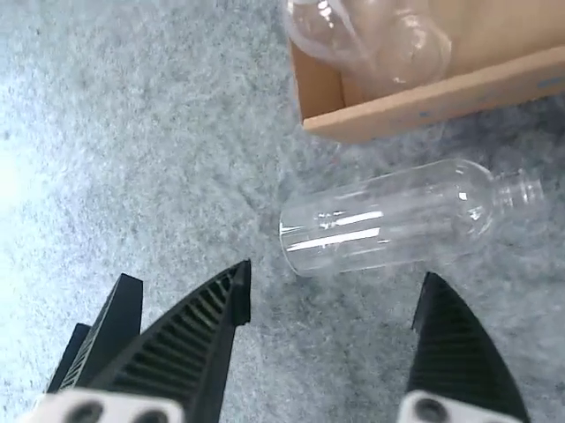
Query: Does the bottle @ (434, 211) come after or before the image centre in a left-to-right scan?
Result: after
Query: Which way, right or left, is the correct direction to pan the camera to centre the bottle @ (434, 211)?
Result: right
